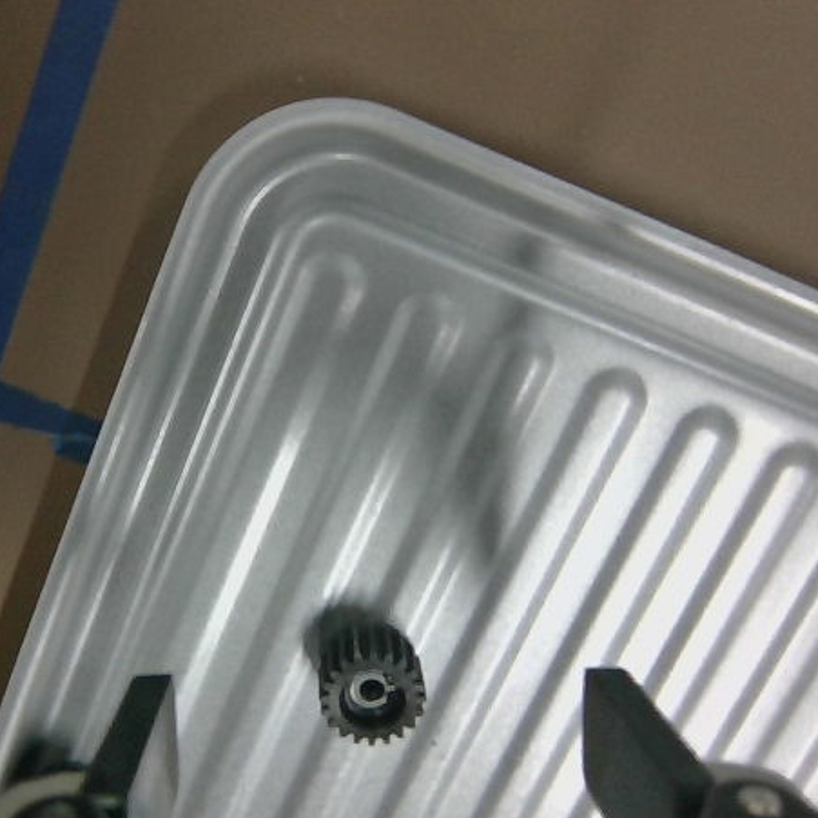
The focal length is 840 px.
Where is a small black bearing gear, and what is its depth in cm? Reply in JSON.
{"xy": [372, 691], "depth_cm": 17.0}
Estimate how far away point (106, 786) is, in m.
0.11
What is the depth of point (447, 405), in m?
0.17
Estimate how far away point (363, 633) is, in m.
0.17
